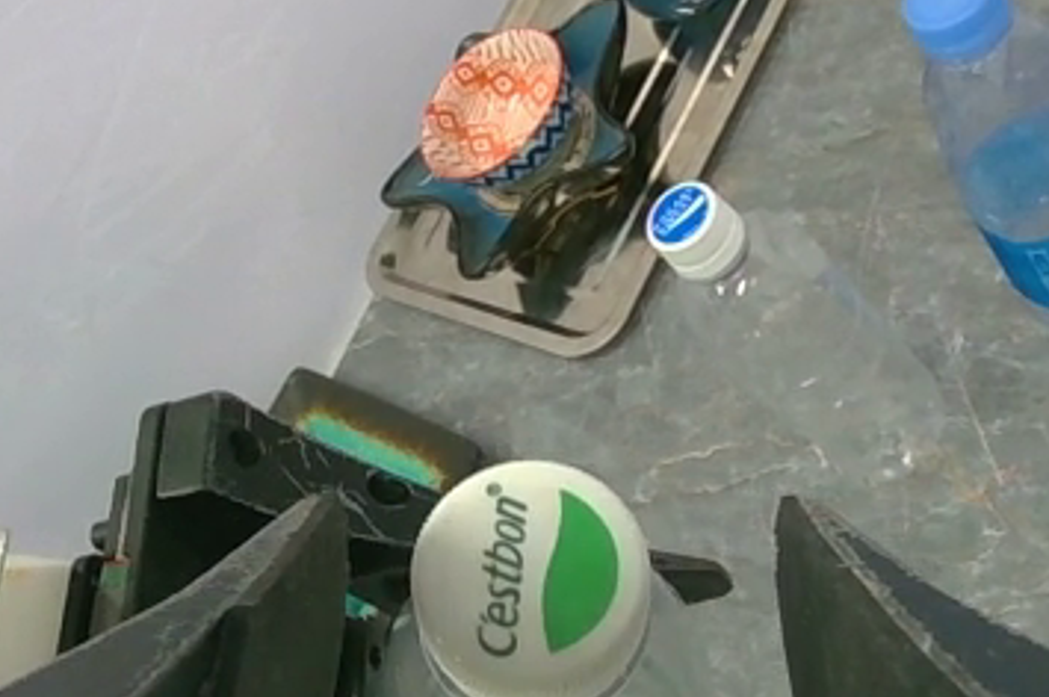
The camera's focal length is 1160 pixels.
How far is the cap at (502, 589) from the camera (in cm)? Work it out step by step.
True size: about 3.2 cm
Edge pixels: (412, 589), (648, 589)
Size in the image = 648 - 412 = 236 px
Distance = focal length * true size / size in the image = 1160 * 3.2 / 236 = 15.7 cm
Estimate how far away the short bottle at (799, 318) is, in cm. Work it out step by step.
True size: about 6.4 cm
Edge pixels: (733, 383), (846, 275)
Size in the image = sqrt((846 - 733)^2 + (383 - 275)^2) = 156 px
Distance = focal length * true size / size in the image = 1160 * 6.4 / 156 = 47.6 cm
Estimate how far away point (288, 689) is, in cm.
11.6
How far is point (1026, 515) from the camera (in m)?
0.52
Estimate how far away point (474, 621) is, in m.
0.15
